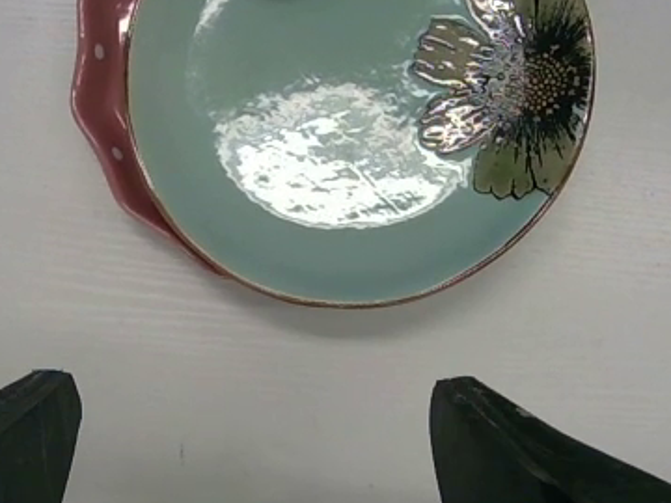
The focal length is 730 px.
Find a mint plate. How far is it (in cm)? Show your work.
Location: (340, 105)
Endpoints: (130, 127), (591, 59)
Span in pixels = sqrt((591 - 130)^2 + (127 - 59)^2) = 466 px
True span: about 19.1 cm
Depth = focal length * true span / span in pixels = 730 * 19.1 / 466 = 29.9 cm
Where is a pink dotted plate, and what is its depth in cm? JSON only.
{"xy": [109, 88], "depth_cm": 31.7}
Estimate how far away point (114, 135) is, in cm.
31.8
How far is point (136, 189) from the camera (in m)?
0.32
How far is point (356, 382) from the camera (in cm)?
35.3
